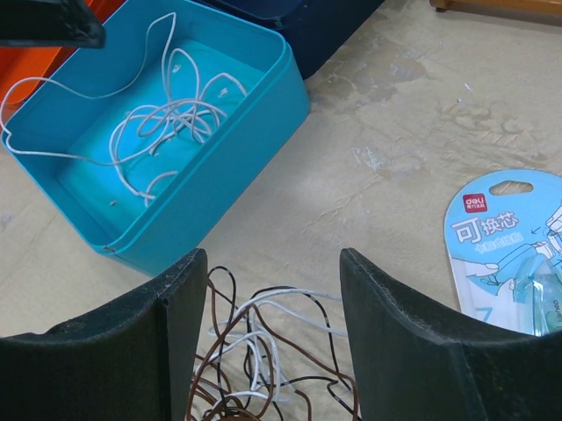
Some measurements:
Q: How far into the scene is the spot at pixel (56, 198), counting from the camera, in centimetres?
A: approximately 26.7 cm
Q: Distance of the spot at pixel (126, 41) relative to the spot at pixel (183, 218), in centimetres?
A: approximately 20.1 cm
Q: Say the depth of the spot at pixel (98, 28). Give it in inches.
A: approximately 9.2 in
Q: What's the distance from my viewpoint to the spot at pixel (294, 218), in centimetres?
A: approximately 25.8 cm
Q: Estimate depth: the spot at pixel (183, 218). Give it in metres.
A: approximately 0.247 m
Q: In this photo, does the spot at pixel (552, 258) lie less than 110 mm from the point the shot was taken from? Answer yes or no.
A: no
